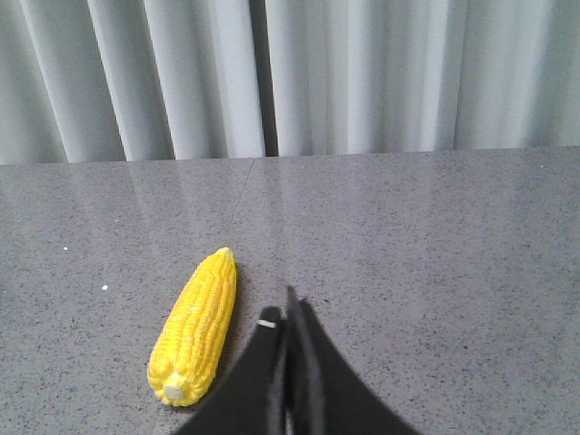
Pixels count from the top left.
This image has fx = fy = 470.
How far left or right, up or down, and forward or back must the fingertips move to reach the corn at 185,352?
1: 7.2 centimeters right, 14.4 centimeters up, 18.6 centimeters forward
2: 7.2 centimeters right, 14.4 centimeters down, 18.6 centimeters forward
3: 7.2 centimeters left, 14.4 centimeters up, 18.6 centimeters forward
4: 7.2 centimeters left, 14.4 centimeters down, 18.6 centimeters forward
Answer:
4
